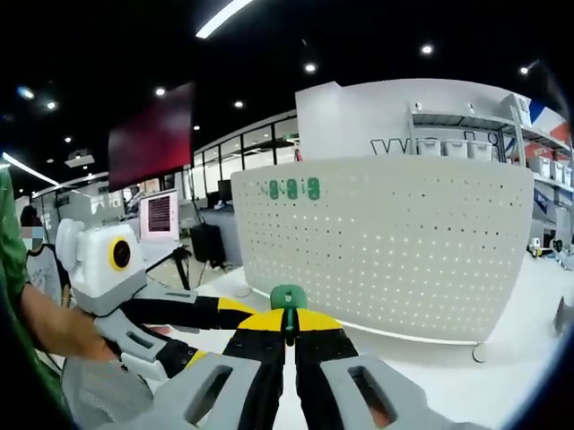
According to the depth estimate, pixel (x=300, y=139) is 9.1ft from the camera.
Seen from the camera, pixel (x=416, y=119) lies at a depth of 5.3ft.
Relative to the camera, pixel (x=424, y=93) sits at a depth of 5.4ft.
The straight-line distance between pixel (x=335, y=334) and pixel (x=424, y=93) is 9.9ft.
